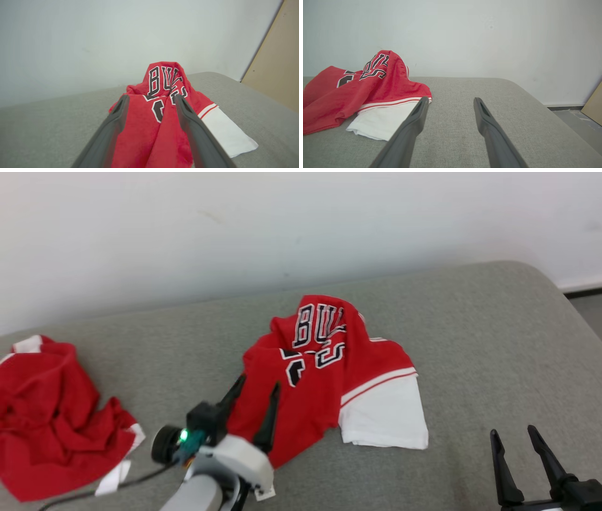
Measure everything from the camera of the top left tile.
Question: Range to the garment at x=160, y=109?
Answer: 19.6 cm

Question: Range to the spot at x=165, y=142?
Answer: 16.2 cm

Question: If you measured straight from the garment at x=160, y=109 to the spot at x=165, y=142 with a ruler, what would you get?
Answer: 5.2 cm

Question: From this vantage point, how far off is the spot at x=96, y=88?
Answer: 49.8 cm

